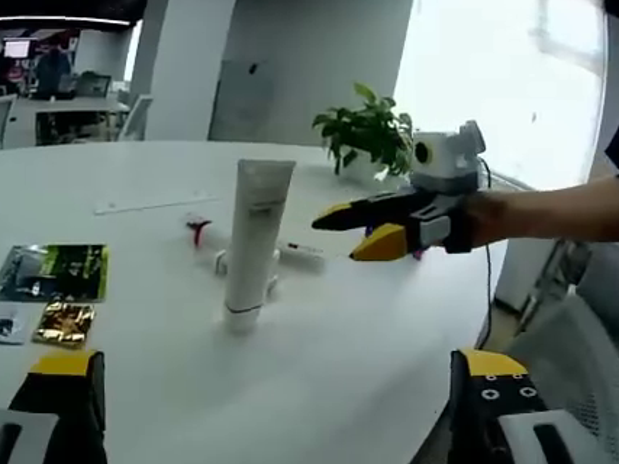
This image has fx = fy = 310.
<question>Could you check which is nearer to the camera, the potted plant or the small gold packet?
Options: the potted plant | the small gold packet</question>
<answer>the small gold packet</answer>
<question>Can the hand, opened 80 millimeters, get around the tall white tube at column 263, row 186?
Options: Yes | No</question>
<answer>Yes</answer>
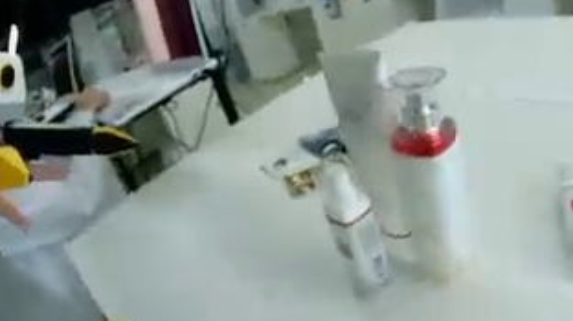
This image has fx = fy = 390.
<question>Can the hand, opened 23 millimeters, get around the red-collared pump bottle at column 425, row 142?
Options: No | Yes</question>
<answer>No</answer>
